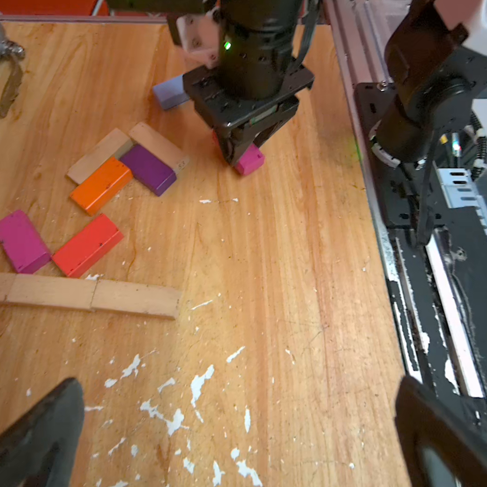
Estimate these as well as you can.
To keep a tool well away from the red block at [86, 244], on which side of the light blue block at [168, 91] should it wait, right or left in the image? Right.
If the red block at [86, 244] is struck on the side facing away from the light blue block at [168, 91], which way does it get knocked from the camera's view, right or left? Right.
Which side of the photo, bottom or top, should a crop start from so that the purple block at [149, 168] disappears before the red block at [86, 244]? Top.
